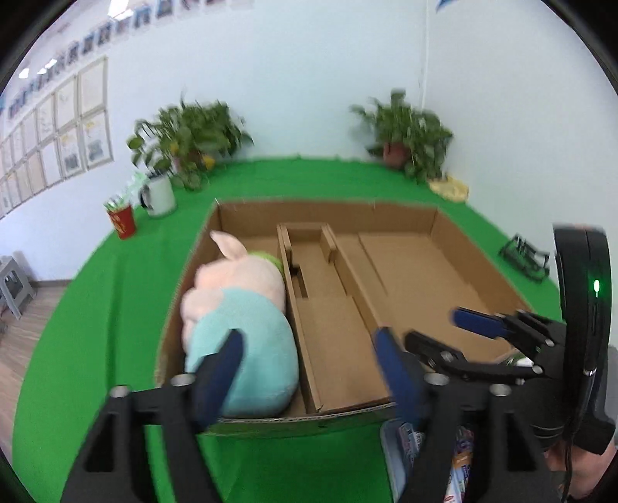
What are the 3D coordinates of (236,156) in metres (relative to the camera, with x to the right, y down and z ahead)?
(-0.327, -0.510, 0.976)

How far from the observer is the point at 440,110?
75.9 cm

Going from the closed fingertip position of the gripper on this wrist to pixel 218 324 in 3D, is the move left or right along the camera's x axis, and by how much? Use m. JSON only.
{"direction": "left", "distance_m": 0.064}

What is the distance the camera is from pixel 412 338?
0.162 meters

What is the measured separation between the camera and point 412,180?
869 millimetres

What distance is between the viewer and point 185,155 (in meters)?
0.687

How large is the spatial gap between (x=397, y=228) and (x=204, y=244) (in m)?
0.358

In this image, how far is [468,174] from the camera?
0.708 meters

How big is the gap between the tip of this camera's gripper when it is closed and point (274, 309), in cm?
7.2

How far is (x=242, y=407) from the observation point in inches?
5.38

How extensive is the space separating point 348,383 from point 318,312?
0.274 ft

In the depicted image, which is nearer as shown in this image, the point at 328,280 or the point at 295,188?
the point at 328,280

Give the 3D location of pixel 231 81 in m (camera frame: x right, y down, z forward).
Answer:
(-0.327, -0.797, 0.746)

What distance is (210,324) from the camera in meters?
0.157

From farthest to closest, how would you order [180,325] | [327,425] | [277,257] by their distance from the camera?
1. [277,257]
2. [180,325]
3. [327,425]

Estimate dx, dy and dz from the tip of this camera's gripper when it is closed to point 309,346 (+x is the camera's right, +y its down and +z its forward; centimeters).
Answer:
(0.2, 3.6, 7.9)

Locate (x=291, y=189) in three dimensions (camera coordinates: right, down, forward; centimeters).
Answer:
(-4.8, -22.8, 67.0)

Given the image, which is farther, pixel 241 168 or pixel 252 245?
pixel 241 168

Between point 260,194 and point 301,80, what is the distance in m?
0.630

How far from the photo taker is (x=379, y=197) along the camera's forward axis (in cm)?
66.4

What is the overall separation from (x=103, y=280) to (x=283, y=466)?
0.427 metres

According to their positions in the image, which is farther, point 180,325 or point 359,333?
point 359,333

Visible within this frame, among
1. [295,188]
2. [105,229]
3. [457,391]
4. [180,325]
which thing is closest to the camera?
[457,391]

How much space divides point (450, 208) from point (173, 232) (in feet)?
2.605

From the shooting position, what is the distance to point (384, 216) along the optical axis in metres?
0.437

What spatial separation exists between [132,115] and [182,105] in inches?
12.63

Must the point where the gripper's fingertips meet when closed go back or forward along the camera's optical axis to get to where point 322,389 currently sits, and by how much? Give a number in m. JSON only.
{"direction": "forward", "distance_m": 0.045}
